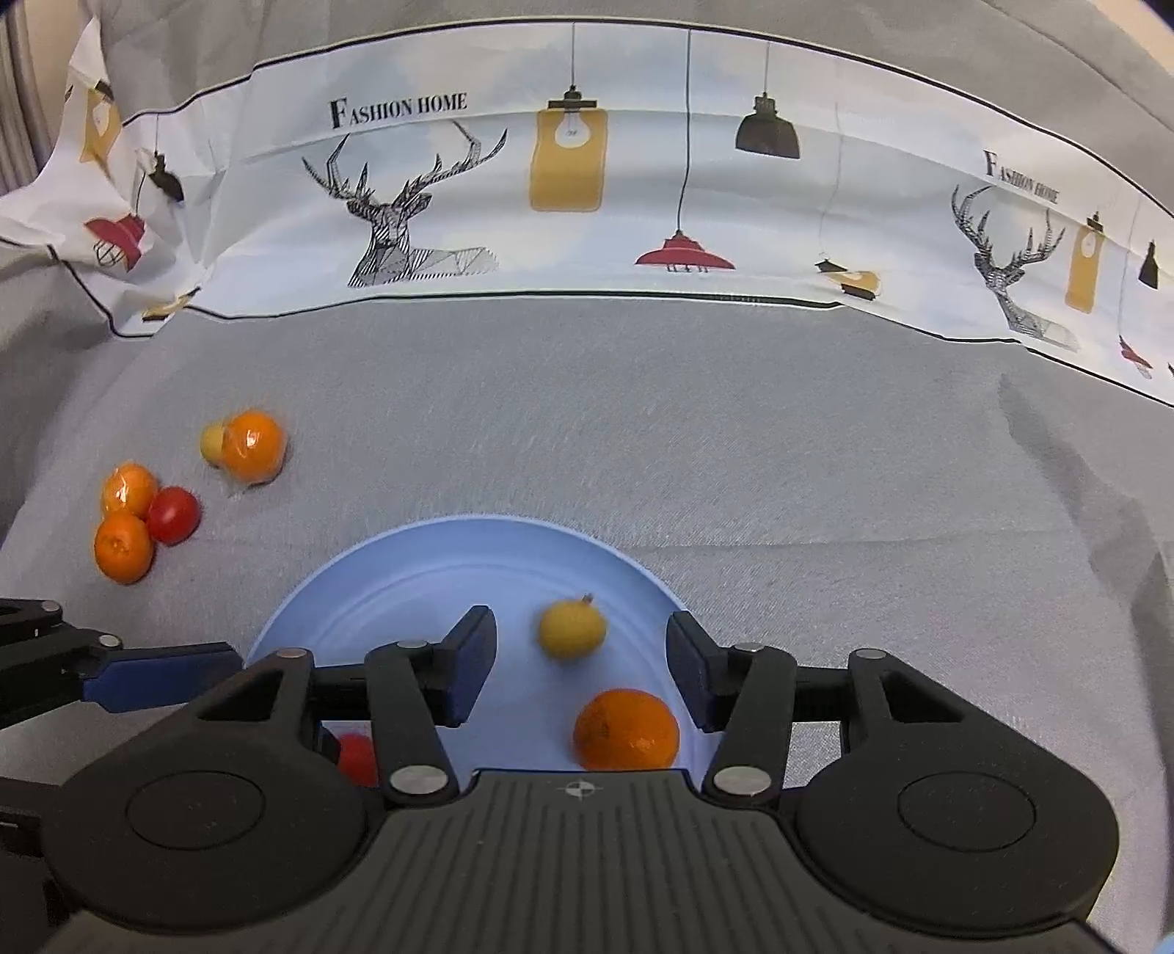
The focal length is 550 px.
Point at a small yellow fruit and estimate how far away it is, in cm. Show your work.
Location: (572, 627)
Edges: (539, 635), (606, 622)
Apparent size = sqrt((606 - 539)^2 + (635 - 622)^2) = 68 px
True size ≈ 2.8 cm
Depth = focal length * true size / apparent size = 550 * 2.8 / 68 = 22.6 cm
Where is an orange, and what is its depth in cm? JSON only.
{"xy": [625, 730], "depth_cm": 17.5}
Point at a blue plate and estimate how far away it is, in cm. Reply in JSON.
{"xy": [405, 584], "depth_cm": 23.3}
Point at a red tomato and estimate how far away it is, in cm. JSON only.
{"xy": [173, 518], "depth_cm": 23.6}
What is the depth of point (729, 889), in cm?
3.9
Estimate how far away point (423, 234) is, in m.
0.424
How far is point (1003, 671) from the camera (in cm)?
21.2
